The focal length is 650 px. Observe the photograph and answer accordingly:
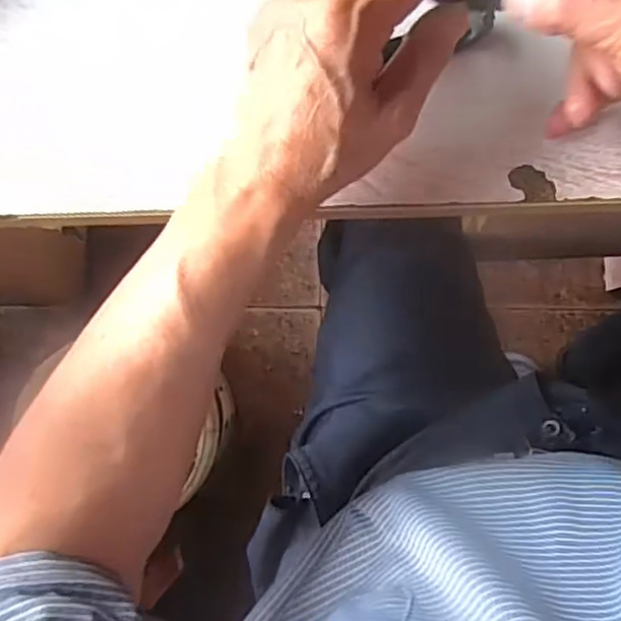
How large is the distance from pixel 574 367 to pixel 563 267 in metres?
0.224

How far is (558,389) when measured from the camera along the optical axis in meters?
0.439

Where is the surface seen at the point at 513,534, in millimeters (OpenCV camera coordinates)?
(102, 111, 323)

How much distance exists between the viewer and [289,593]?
0.396 m

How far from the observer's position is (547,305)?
1.083 metres

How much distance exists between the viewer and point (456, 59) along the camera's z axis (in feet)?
1.197

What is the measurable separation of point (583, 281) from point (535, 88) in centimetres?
80.0

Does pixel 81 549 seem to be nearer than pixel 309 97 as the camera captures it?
No

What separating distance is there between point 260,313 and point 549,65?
812 mm

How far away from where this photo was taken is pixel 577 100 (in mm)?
310

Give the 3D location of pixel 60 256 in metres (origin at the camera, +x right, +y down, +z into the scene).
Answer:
(-0.344, -0.076, 0.931)

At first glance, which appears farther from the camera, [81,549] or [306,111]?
[81,549]

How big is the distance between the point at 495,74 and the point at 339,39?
0.141 m

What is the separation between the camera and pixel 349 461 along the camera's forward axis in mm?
476

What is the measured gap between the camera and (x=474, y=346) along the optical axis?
0.575m

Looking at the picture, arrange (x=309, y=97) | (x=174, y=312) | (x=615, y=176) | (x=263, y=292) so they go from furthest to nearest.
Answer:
1. (x=263, y=292)
2. (x=615, y=176)
3. (x=174, y=312)
4. (x=309, y=97)

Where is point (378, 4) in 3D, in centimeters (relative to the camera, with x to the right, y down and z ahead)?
(2.8, -12.5, 26.2)

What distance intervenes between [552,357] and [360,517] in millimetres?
791

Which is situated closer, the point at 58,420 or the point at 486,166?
the point at 58,420

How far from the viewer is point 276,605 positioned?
0.400 m

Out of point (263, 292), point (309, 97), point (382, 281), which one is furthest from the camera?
point (263, 292)

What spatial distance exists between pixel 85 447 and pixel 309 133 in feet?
0.565

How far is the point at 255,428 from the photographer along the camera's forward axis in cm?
110.9
